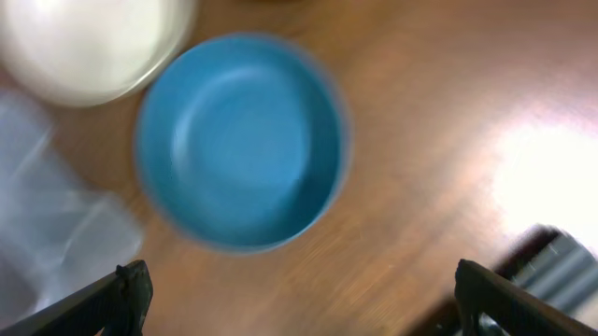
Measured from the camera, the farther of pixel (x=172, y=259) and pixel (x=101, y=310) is pixel (x=172, y=259).
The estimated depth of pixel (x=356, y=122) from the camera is 31.1 cm.
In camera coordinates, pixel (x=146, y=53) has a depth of 33.9 cm.
